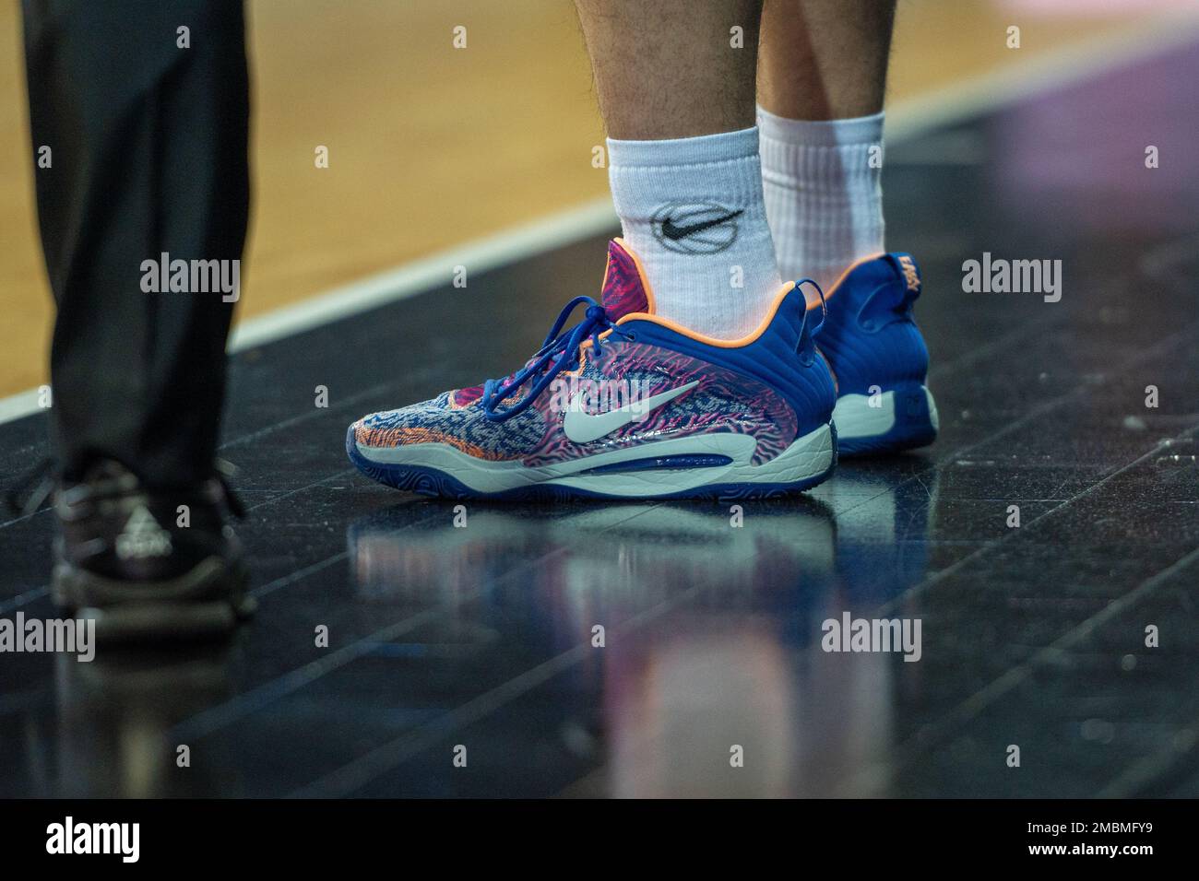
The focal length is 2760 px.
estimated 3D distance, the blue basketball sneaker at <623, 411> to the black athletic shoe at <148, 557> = 39 cm
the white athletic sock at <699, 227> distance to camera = 178 cm
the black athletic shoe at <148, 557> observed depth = 152 cm
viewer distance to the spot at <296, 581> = 162 cm
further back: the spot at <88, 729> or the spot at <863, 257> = The spot at <863, 257>
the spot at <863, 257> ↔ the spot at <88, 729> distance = 75 cm
